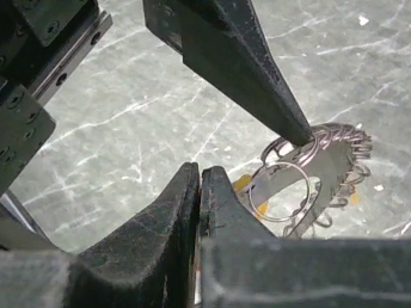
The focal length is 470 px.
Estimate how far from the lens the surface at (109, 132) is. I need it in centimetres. 56.9 centimetres
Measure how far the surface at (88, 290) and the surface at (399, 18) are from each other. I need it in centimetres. 57.0 centimetres
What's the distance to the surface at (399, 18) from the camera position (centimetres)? 53.2 centimetres
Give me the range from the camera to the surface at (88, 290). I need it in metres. 0.043 metres
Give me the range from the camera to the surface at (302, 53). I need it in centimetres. 54.5 centimetres
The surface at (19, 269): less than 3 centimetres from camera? No
